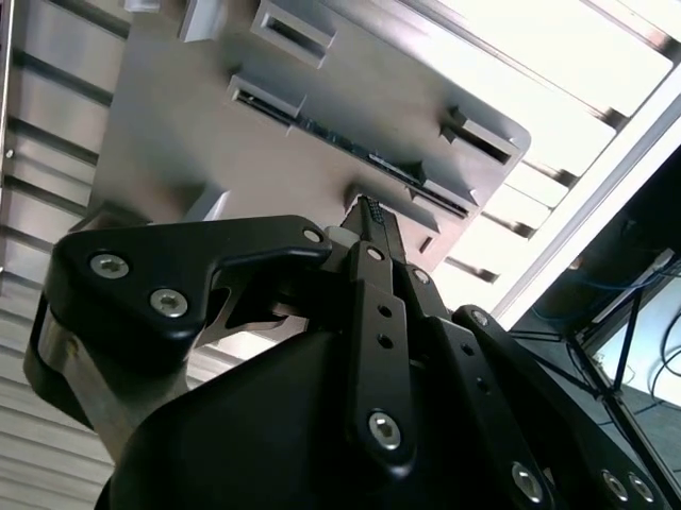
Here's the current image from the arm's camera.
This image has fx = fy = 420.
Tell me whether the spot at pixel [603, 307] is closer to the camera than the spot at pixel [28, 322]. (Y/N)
N
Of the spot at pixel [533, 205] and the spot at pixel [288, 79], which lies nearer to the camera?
spot at pixel [288, 79]
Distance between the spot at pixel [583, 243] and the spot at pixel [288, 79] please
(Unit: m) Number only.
0.211
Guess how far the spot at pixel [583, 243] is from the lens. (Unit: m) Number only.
0.273
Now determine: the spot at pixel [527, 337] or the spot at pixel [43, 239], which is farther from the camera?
spot at pixel [527, 337]
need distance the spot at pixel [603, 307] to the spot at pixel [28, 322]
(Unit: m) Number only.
1.166
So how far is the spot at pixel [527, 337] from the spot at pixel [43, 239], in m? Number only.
1.246
